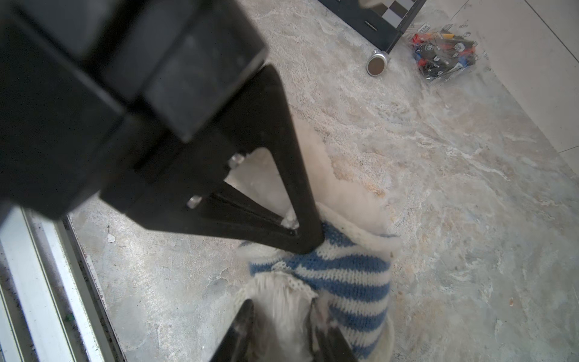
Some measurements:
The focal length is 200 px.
**Question:** the small blue-and-white striped knitted shirt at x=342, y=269 less than 5.6 centimetres from the end effector fingertips
Return a boolean.
**Answer:** true

**Question:** How far should I advance the hand so its fingertips are level with the black-and-grey folding chessboard case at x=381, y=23 in cm?
**Answer:** 34.0 centimetres

**Question:** How far laterally do the gripper fingers have to travel to be aligned with the black-and-grey folding chessboard case in cm?
**Answer:** right 16.7 centimetres

**Question:** I'm the arm. In my wrist camera, how far is the black-and-grey folding chessboard case above or below where I'm pointing in cm?
**Answer:** up 16.9 centimetres

